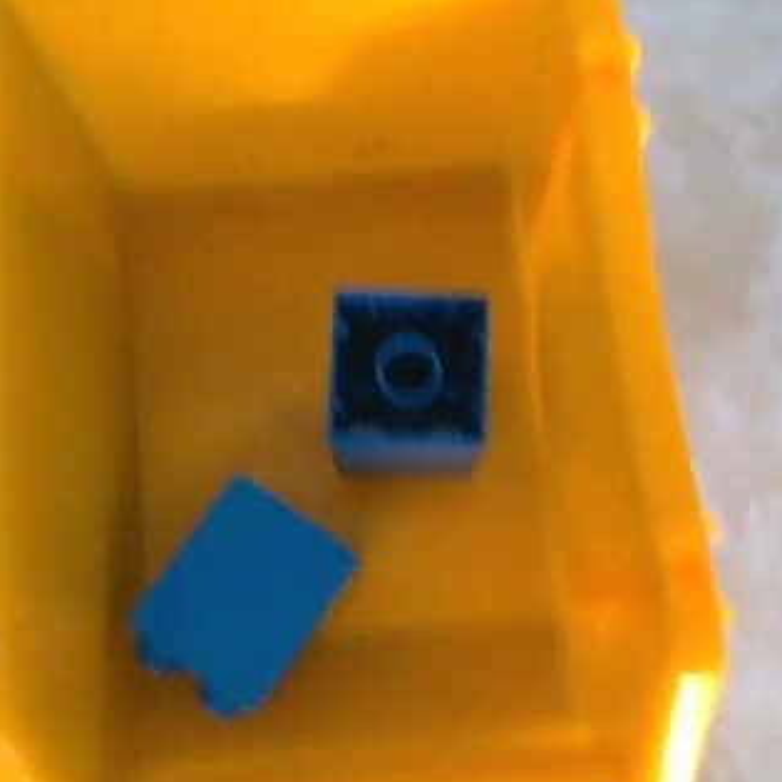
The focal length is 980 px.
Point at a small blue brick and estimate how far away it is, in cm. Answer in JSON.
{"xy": [242, 597], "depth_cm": 19.6}
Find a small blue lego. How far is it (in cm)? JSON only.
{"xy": [408, 405], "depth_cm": 19.8}
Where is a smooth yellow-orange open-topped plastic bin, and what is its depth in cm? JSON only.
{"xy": [209, 130], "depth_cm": 21.6}
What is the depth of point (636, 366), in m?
0.167
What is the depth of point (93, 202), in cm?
21.3
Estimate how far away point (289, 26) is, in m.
0.186
